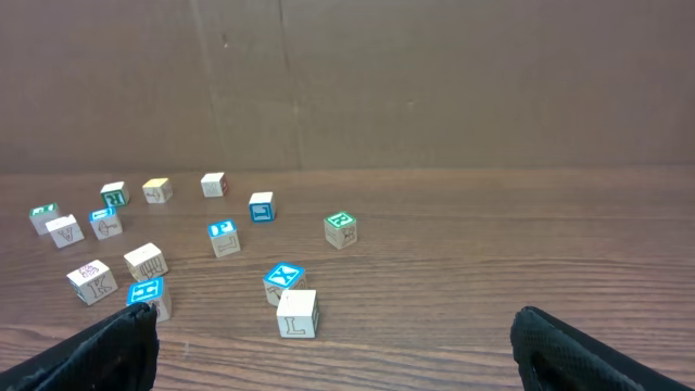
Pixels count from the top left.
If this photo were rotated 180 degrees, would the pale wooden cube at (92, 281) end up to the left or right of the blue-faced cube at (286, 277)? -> right
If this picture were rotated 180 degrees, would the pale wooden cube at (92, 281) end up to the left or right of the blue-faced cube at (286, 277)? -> right
